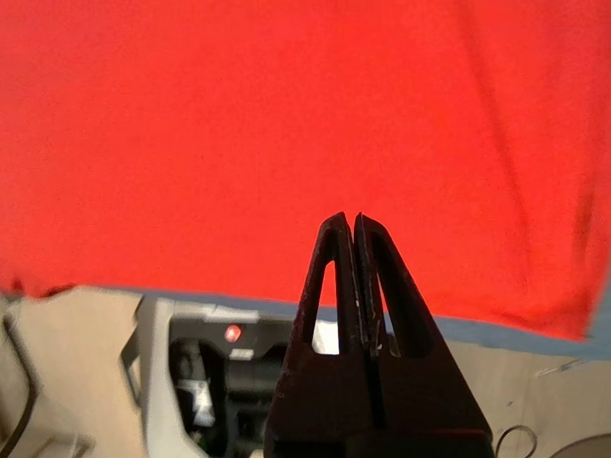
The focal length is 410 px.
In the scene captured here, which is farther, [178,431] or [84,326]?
[84,326]

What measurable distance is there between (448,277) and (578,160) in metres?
0.099

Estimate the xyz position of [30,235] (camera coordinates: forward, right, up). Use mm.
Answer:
(340, -224, -5)

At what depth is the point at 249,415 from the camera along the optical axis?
790 millimetres

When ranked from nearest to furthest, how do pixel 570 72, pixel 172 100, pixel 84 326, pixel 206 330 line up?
pixel 570 72 < pixel 172 100 < pixel 206 330 < pixel 84 326

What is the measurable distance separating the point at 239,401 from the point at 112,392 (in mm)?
607

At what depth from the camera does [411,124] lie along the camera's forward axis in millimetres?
243

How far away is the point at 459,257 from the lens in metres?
0.256

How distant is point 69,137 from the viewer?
0.299 meters

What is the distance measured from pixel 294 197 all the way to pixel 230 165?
49 mm

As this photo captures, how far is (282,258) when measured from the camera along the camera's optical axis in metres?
0.285

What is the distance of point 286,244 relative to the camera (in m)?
0.282

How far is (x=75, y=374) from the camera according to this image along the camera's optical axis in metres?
1.232

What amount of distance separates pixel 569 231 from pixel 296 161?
167 millimetres

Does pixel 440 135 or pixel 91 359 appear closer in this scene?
pixel 440 135

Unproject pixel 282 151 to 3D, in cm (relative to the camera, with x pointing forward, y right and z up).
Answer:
(26.6, -1.5, 5.0)

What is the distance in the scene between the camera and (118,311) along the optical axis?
111.1 cm

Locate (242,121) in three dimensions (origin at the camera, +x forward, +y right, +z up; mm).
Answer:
(267, -41, 69)

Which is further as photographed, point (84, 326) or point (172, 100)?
point (84, 326)

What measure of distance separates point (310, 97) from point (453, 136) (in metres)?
0.089

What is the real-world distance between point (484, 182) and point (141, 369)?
80.1 centimetres

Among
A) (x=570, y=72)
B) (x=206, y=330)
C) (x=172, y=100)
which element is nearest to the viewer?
(x=570, y=72)

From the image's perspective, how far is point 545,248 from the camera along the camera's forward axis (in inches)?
9.34
